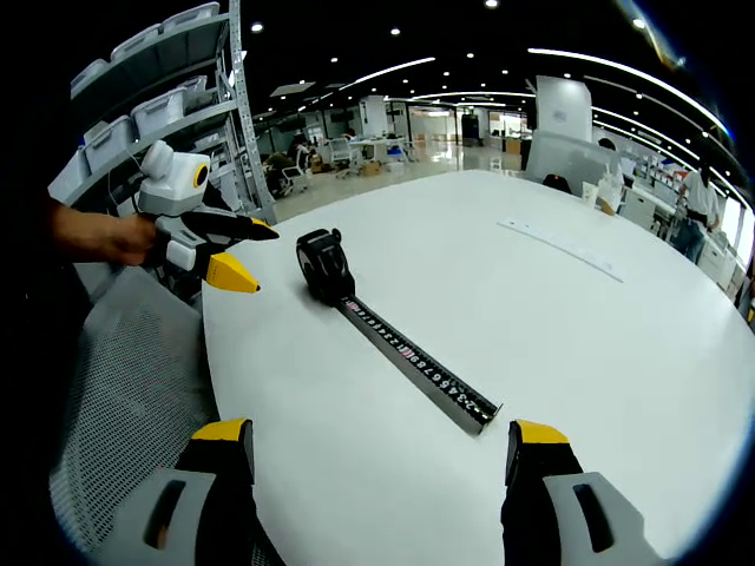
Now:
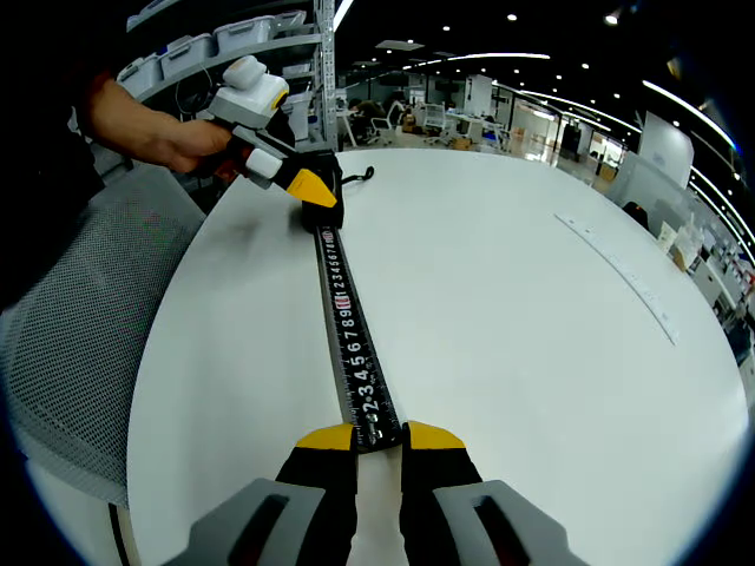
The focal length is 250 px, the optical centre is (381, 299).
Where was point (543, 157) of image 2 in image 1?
[448, 154]
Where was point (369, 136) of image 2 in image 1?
[284, 187]
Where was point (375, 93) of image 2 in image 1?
[278, 142]
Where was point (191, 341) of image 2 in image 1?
[293, 432]
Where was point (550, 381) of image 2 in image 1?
[551, 343]
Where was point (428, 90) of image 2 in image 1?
[326, 124]
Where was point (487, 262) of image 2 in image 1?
[475, 284]
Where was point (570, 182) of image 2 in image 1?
[489, 179]
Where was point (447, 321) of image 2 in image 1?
[476, 335]
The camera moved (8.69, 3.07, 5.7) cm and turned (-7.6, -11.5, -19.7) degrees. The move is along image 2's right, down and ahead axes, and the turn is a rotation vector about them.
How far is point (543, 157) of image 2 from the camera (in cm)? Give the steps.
Match in image 1: (448, 154)
Lens distortion: too large to triangulate
Depth by eye ≈ 351.8 cm
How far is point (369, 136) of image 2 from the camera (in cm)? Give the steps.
Match in image 1: (284, 187)
Lens distortion: too large to triangulate
Depth by eye ≈ 379.7 cm
